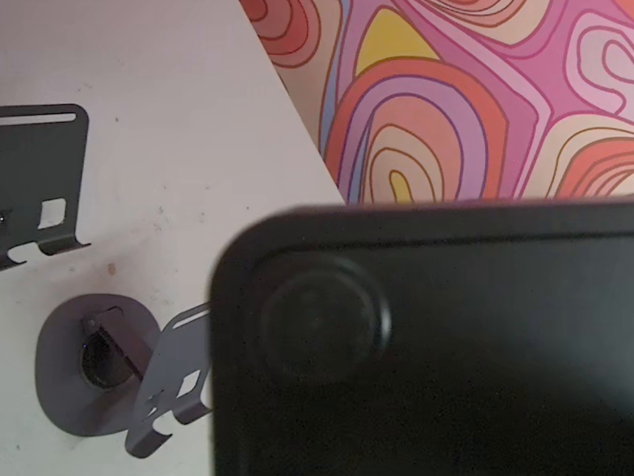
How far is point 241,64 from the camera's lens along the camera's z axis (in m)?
0.645

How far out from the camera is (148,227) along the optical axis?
486 millimetres

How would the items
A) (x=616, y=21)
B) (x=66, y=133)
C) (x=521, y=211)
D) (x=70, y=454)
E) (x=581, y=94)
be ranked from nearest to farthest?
(x=521, y=211)
(x=66, y=133)
(x=70, y=454)
(x=616, y=21)
(x=581, y=94)

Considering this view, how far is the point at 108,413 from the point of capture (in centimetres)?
42.1

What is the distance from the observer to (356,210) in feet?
0.218

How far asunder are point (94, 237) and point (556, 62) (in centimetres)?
48.6

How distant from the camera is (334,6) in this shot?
0.694 meters

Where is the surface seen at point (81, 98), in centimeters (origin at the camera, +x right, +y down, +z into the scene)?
(-16.9, -10.4, 47.5)

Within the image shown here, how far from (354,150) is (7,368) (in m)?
0.456

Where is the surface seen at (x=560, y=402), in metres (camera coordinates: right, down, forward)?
(0.029, 0.019, 0.065)

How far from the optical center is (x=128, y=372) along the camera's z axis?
0.433m

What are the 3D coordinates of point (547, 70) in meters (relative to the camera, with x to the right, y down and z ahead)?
(0.273, -0.187, 0.596)

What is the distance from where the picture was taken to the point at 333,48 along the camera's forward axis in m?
0.715

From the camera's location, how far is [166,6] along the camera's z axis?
579mm

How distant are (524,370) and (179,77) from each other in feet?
1.782

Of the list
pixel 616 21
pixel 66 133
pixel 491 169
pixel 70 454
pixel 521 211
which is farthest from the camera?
pixel 491 169

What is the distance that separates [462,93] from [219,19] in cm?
29.0

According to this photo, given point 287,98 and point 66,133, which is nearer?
point 66,133

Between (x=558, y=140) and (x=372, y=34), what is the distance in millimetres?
271

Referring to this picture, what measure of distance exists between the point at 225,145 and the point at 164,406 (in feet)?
0.831

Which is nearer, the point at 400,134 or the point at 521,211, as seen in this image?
the point at 521,211

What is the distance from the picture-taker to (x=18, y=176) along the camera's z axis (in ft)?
1.176

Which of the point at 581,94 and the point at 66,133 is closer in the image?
the point at 66,133
